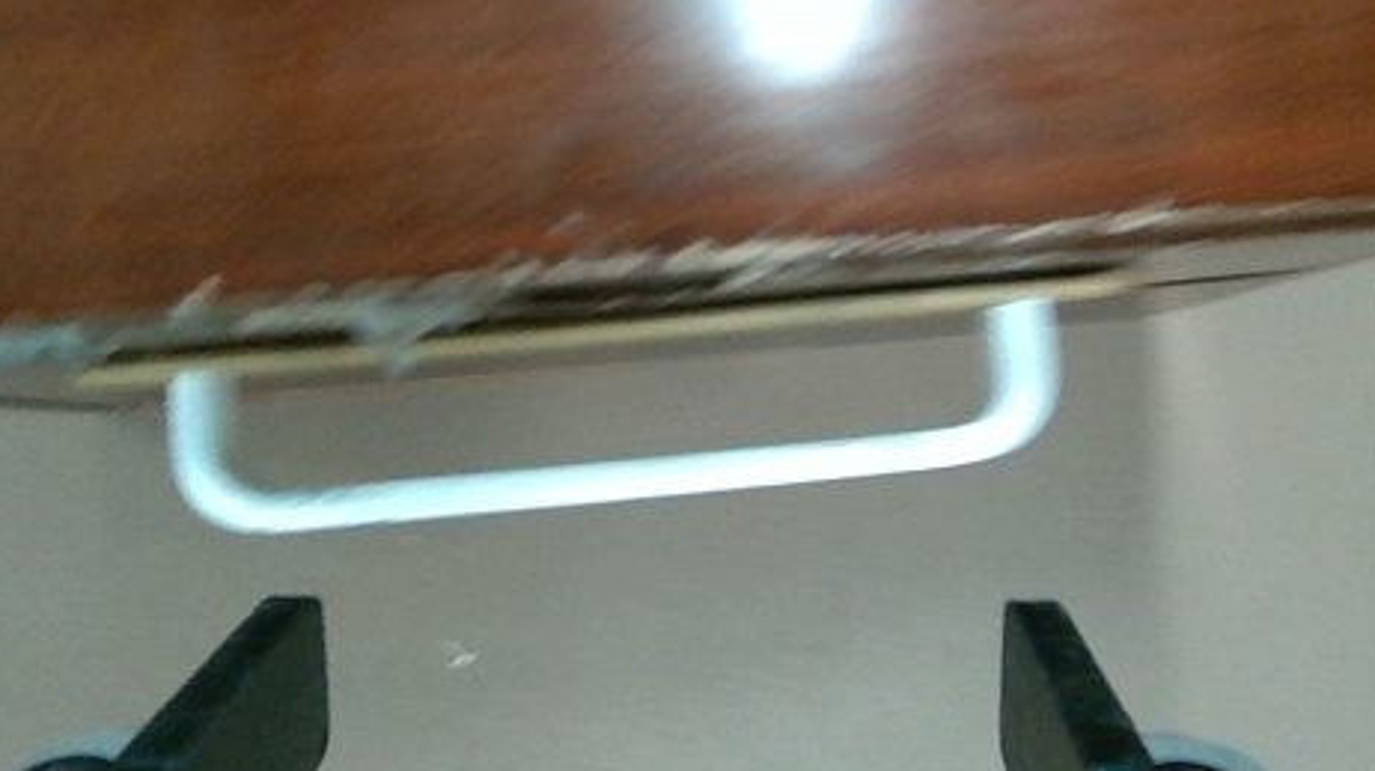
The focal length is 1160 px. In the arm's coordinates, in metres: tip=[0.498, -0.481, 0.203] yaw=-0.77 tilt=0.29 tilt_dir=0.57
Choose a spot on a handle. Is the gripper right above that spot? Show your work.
Handle: at (1019, 328)
Going straight down, the gripper lands at: (662, 547)
Error right in the image ≈ 0.072 m
Error up in the image ≈ 0.051 m
Image right, in the arm's axes = (cos(yaw), sin(yaw)) = (cos(-0.77), sin(-0.77)) = (0.718, -0.696)
Image up, in the arm's axes = (-sin(yaw), cos(yaw)) = (0.696, 0.718)
Move = error right × image right + error up × image up = 0.072 × (0.718, -0.696) + 0.051 × (0.696, 0.718) = (0.087, -0.013) m
Target = tip + move = (0.498, -0.481) + (0.087, -0.013) = (0.585, -0.494) m
Length of the move = √(0.087² + (-0.013)²) = 0.088 m
Lined up (within 0.02 m)? 0.088 ≥ 0.02, so no
